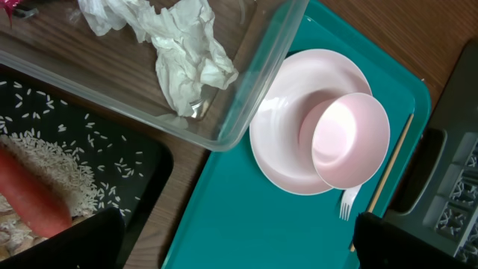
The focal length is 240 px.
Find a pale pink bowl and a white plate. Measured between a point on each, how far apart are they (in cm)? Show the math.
Pale pink bowl: pixel (346, 125), depth ≈ 34.2 cm
White plate: pixel (319, 75), depth ≈ 31.7 cm
Difference across the image ≈ 7.9 cm
Depth difference = 34.2 - 31.7 = 2.5 cm
Straight-line distance = √(difference across the image² + depth difference²) = √(7.9² + 2.5²) = 8.3 cm
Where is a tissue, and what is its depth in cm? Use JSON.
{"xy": [195, 64], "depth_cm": 25.8}
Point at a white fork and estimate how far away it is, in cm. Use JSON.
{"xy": [344, 217], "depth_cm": 36.8}
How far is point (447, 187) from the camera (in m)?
0.356
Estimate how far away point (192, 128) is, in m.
0.281
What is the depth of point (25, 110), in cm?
22.5
